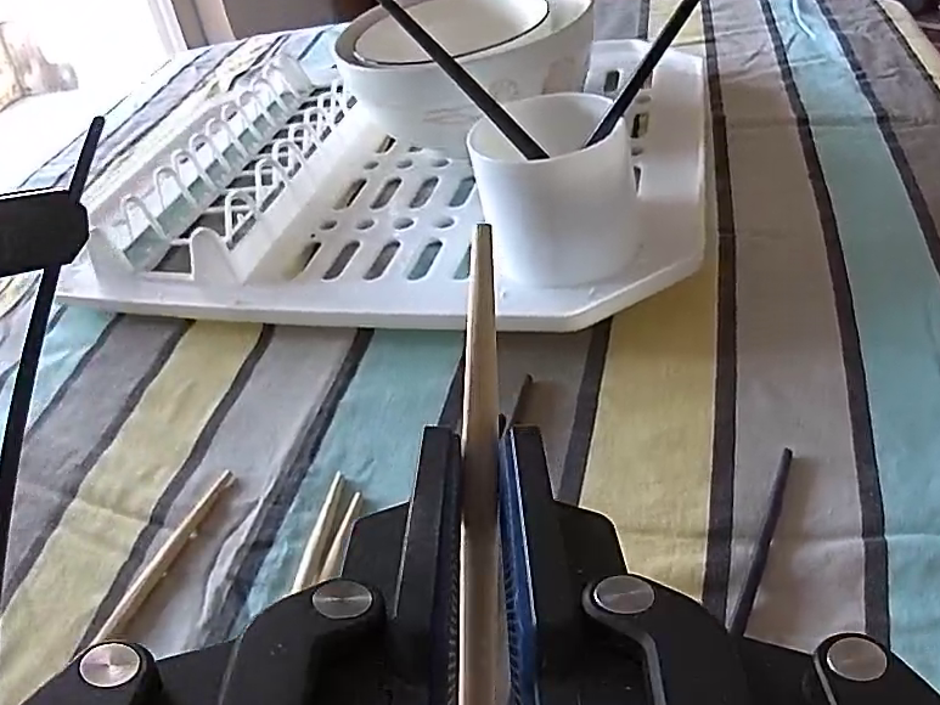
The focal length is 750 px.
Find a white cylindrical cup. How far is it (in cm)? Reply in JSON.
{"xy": [561, 218], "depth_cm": 29.7}
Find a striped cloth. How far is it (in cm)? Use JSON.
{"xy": [885, 316], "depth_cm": 28.0}
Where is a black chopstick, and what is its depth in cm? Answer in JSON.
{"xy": [479, 96], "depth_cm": 32.7}
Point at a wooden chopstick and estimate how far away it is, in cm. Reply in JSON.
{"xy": [156, 569], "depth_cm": 24.2}
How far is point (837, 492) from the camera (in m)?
0.222
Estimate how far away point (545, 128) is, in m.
0.335
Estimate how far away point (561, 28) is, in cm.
38.9
